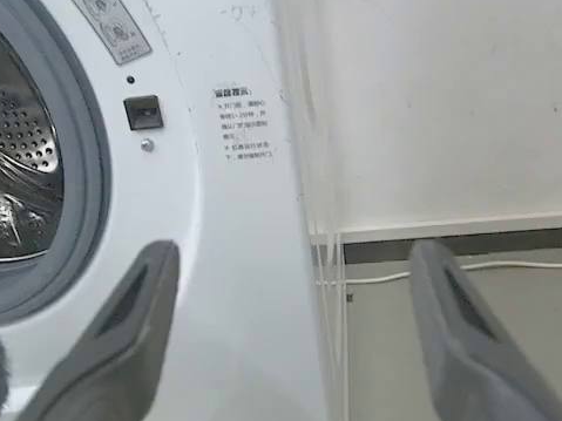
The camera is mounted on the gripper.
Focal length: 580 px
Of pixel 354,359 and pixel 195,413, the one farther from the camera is pixel 354,359.
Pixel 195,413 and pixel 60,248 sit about 176 millimeters from each other.
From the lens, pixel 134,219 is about 414 millimeters away.
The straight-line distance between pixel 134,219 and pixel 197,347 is 110 millimeters.
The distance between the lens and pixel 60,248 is 424 millimeters.
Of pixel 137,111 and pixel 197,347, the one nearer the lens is pixel 137,111.
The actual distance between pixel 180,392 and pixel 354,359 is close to 410 millimeters.
